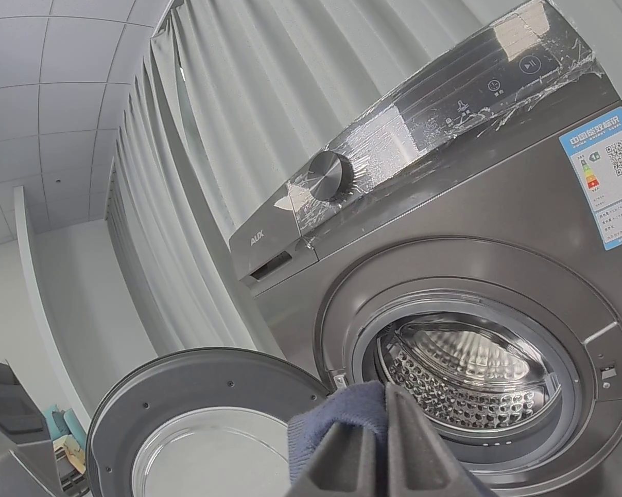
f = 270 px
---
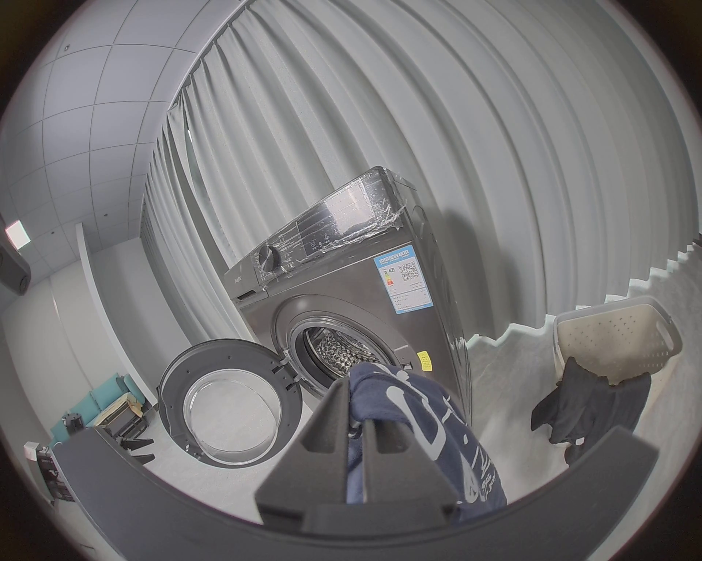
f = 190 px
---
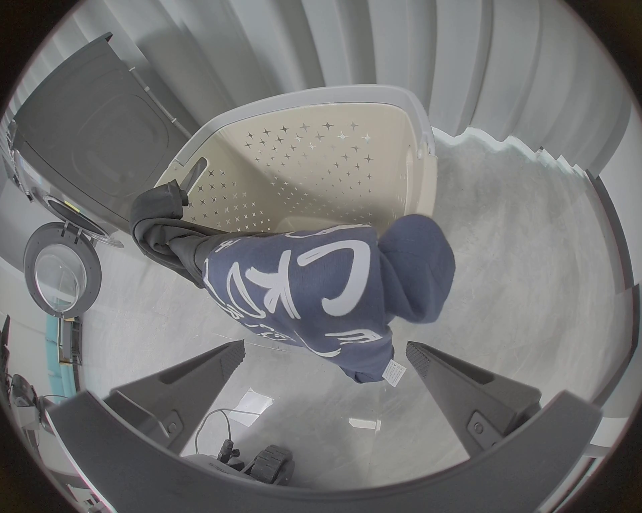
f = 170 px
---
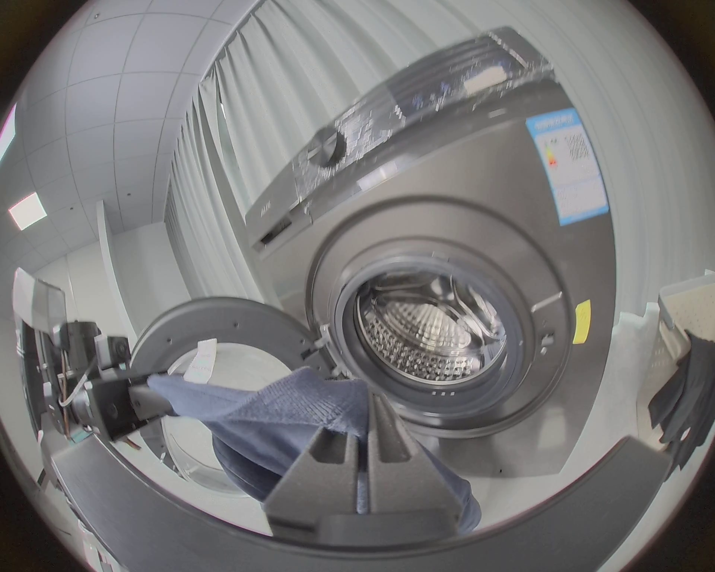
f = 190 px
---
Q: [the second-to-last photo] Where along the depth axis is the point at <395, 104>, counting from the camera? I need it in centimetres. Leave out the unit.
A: 15.7
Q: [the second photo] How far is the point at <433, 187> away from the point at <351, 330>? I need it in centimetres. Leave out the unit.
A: 70.8
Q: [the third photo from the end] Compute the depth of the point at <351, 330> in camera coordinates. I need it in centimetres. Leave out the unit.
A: 41.0
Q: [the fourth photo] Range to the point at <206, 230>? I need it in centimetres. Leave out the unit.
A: 152.6
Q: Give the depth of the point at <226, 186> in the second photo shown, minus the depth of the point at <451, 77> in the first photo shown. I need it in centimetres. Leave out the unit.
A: 89.0
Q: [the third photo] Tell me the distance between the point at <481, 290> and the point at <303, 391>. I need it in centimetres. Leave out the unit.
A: 52.0
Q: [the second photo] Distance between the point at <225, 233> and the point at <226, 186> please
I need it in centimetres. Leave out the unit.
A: 35.8
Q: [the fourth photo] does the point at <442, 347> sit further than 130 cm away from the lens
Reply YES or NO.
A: NO.
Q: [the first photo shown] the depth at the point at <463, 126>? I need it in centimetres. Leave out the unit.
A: 19.9
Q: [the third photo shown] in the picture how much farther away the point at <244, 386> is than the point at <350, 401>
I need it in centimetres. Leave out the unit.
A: 6.6
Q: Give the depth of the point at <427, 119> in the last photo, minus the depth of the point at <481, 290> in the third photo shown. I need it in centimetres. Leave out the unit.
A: -18.1
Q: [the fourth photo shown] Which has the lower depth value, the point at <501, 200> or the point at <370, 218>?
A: point at <501, 200>
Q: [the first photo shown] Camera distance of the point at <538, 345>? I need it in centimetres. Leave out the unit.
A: 20.6
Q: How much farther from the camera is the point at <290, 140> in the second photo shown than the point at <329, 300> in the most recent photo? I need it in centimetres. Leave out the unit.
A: 45.1
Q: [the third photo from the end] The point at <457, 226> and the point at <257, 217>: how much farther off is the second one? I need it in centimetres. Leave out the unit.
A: 38.8
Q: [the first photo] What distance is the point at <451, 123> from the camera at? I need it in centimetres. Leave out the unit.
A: 20.7
